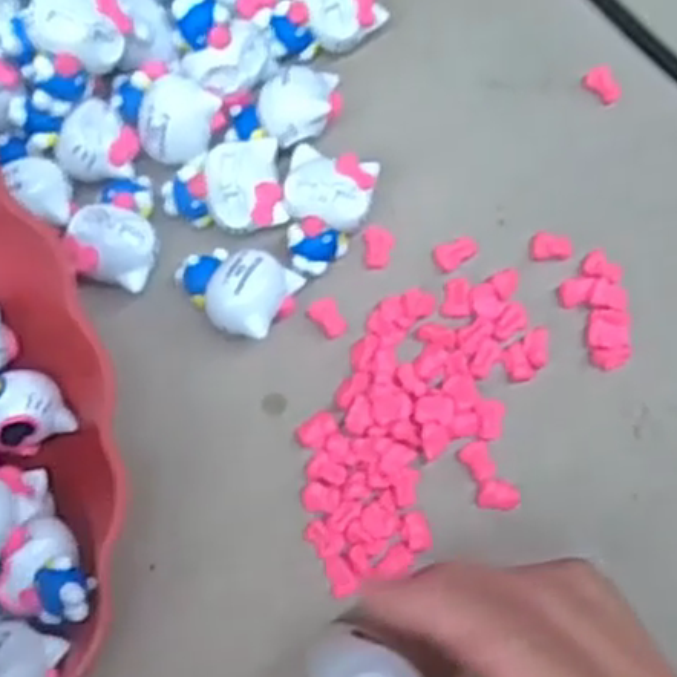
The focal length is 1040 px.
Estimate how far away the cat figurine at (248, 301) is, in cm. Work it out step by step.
Opposite edges: (186, 259), (275, 325)
Actual span ≈ 3.2 cm
Span in the image = √((275 − 186)² + (325 − 259)²) = 111 px
Distance = focal length × actual span ÷ span in the image = 1040 × 3.2 ÷ 111 = 30.0 cm
